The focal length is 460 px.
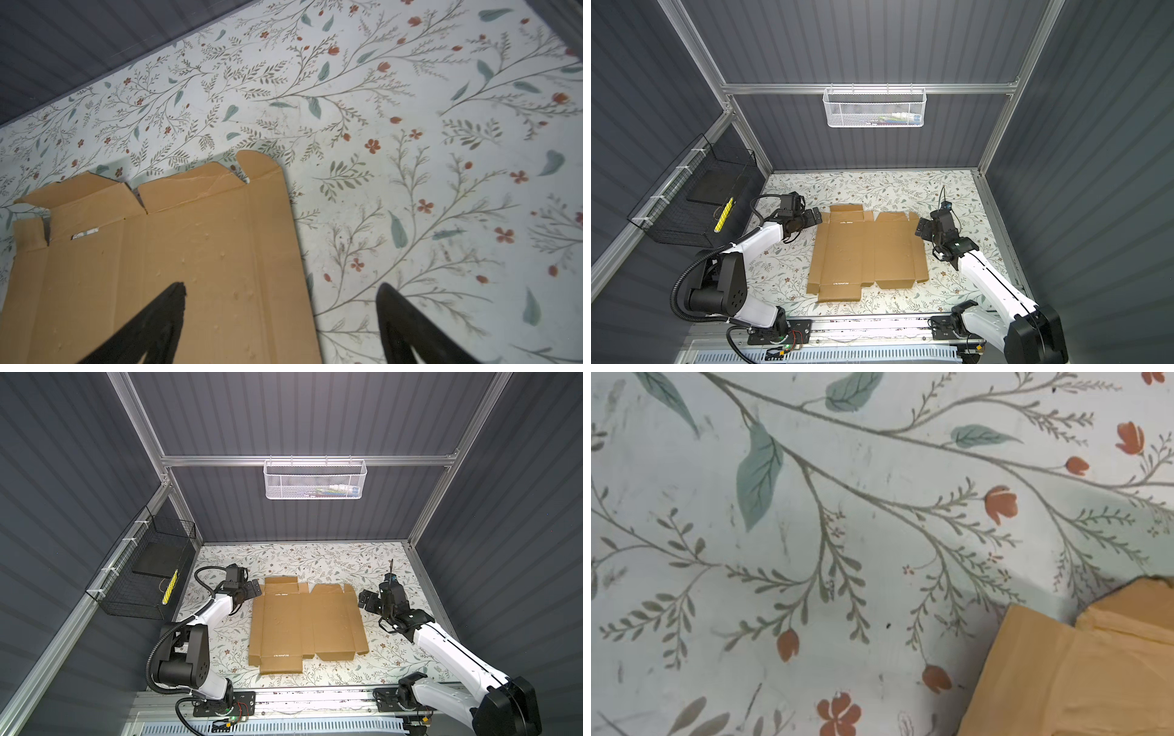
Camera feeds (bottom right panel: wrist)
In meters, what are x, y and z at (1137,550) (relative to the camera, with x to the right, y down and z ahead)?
(0.115, -0.001, 0.200)

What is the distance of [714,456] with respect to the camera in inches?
7.34

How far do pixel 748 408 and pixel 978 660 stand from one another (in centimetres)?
12.9

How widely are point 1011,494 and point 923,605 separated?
0.199ft

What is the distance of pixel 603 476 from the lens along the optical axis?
0.589 feet

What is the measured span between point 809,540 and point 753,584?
0.026 metres

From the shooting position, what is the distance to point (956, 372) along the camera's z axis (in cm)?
20.9

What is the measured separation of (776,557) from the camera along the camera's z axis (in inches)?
7.08

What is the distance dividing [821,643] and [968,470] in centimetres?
9.1

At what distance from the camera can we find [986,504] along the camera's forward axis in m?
0.196

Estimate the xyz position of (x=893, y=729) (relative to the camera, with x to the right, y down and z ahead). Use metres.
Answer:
(0.005, 0.062, 0.169)

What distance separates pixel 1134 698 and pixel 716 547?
175mm

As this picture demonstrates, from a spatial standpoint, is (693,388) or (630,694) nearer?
(630,694)

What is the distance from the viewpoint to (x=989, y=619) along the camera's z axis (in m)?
0.184

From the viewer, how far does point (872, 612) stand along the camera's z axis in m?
0.179

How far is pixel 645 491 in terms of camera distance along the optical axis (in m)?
0.180

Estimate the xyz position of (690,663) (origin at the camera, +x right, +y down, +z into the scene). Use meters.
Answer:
(-0.066, 0.036, 0.167)

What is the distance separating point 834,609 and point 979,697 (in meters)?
0.062

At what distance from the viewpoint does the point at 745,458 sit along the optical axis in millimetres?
188

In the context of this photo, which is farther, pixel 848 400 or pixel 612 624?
pixel 848 400

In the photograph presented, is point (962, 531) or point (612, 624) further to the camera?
point (962, 531)
